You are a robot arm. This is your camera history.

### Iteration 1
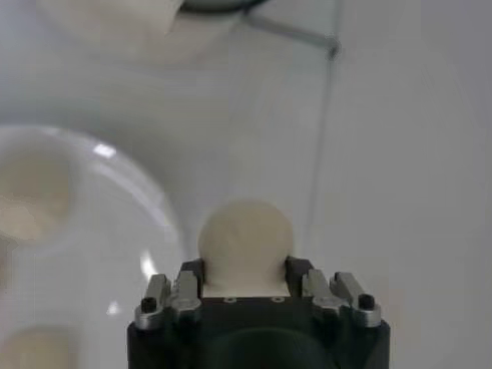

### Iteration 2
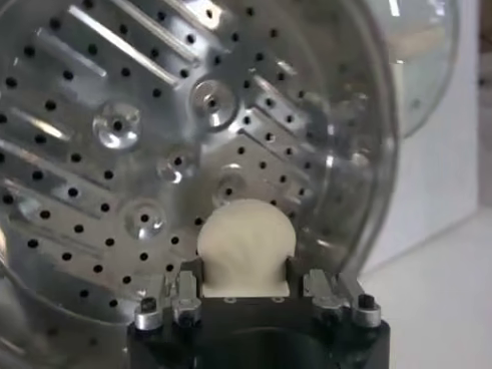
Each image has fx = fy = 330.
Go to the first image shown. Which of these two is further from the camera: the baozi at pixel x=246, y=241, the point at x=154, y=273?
the point at x=154, y=273

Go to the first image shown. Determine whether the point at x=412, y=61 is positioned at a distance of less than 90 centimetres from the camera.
yep

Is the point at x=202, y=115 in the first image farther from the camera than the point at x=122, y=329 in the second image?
yep

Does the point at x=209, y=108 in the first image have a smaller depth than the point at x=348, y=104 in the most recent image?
nope

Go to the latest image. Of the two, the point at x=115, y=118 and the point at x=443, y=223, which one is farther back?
the point at x=443, y=223

